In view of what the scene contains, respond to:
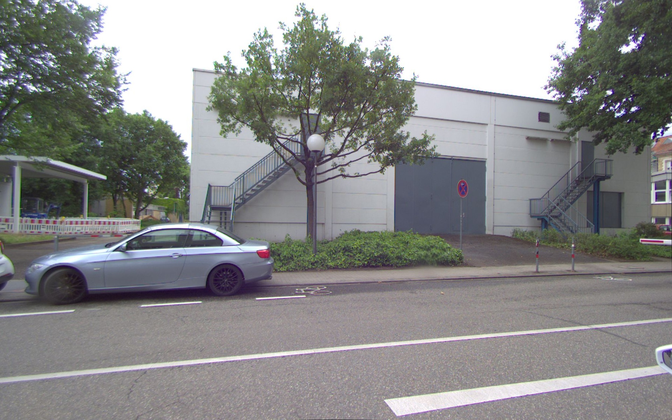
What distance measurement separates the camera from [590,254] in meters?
13.7

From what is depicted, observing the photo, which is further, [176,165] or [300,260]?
[176,165]

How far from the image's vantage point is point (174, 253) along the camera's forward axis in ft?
21.8

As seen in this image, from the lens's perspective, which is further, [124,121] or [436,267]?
[124,121]

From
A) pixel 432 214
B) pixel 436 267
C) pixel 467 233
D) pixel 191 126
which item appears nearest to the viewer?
pixel 436 267

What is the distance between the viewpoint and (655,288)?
7837 millimetres

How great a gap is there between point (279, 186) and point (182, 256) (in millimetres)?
10213

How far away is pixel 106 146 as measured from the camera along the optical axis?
118ft

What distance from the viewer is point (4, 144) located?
14928 millimetres

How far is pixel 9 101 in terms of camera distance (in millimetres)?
13137

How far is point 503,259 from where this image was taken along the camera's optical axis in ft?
40.6

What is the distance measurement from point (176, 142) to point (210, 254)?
4398 centimetres

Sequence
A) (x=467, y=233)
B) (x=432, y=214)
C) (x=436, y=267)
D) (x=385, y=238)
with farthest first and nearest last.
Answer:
(x=432, y=214), (x=467, y=233), (x=385, y=238), (x=436, y=267)

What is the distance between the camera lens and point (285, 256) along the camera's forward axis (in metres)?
10.4

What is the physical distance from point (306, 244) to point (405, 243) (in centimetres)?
333

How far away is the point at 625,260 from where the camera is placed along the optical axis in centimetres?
1280

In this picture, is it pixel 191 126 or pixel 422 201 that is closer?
pixel 191 126

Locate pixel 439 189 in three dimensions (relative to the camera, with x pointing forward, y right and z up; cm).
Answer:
(1936, 569, 126)

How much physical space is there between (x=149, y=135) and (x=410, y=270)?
133ft

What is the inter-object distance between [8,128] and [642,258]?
25.2 meters

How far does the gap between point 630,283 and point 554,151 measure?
1555cm

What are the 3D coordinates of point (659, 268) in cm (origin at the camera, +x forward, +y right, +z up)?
(1137, 1058, -179)

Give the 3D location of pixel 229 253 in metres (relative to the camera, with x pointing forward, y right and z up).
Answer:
(7.02, -2.23, -0.81)
